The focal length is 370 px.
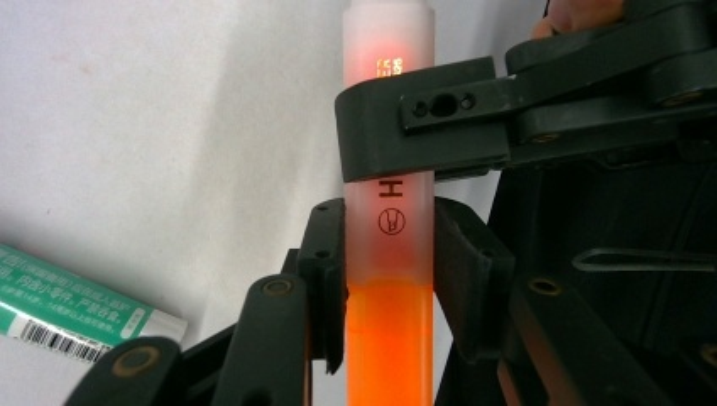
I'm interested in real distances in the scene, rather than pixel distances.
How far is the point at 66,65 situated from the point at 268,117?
0.239 feet

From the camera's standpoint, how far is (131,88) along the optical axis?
138mm

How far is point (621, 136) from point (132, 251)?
16.7 cm

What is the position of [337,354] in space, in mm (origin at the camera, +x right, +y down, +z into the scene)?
(-4, 30, 72)

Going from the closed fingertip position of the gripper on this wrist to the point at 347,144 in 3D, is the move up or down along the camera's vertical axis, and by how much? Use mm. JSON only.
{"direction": "up", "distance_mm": 19}

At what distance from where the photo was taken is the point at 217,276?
6.13 inches

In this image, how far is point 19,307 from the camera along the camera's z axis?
0.381 ft

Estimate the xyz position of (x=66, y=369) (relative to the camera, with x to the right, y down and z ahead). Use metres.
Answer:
(-0.115, 0.066, 0.144)

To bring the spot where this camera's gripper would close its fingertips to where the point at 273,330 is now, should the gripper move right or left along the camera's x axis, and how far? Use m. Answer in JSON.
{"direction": "left", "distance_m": 0.024}

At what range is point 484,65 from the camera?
7.0 cm

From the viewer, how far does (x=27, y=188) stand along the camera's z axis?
0.133 m

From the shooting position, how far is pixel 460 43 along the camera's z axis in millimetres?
174

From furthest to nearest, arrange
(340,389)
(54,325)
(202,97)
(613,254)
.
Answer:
(613,254)
(340,389)
(202,97)
(54,325)

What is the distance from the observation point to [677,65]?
6.3 cm

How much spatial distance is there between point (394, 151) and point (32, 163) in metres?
0.139

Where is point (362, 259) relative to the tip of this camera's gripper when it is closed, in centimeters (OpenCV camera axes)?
(-0.9, 0.6, -3.0)

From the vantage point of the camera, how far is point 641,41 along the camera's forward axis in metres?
0.065

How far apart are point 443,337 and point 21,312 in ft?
0.578

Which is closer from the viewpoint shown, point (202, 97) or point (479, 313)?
point (479, 313)

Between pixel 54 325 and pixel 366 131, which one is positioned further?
pixel 54 325

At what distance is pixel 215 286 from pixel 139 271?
0.099 feet

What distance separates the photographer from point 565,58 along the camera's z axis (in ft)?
0.233

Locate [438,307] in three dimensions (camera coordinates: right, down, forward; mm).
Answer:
(42, 54, 188)

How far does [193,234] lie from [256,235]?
2.5 centimetres

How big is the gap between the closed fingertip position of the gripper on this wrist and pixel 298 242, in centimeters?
6.4

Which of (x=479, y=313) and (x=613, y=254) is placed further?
(x=613, y=254)

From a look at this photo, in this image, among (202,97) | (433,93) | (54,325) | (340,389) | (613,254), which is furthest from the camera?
(613,254)
